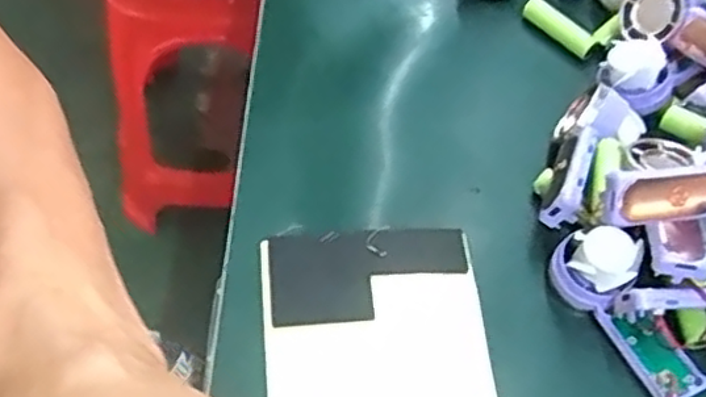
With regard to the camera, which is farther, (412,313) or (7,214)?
(412,313)

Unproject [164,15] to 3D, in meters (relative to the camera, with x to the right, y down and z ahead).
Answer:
(-0.247, -0.237, 1.033)

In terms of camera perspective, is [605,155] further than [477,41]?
No

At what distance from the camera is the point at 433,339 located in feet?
1.267

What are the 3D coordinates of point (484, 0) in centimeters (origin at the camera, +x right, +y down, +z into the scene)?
(8.5, -12.9, 54.2)

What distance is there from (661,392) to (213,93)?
119.8cm

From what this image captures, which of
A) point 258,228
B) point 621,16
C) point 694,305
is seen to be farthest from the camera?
point 621,16

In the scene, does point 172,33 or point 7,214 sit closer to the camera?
point 7,214

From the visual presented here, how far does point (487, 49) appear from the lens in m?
0.519

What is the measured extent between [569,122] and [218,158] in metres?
1.104

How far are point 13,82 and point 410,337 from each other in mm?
218

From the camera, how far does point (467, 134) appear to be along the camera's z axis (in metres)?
0.476

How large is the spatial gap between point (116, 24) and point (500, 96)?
71.7 centimetres

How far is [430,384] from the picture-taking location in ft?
1.221

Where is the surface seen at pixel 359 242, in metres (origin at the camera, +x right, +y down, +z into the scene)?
(0.003, 0.024, 0.418)

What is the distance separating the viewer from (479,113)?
1.592 feet

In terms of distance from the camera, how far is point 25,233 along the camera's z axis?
0.253 m

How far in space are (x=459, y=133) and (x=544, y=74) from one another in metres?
0.069

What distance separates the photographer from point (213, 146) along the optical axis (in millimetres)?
1493

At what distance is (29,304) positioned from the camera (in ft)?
0.751

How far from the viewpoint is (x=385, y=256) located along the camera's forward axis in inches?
16.00

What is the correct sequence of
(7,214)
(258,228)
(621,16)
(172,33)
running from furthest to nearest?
(172,33)
(621,16)
(258,228)
(7,214)

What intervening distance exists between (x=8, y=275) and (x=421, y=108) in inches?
12.21
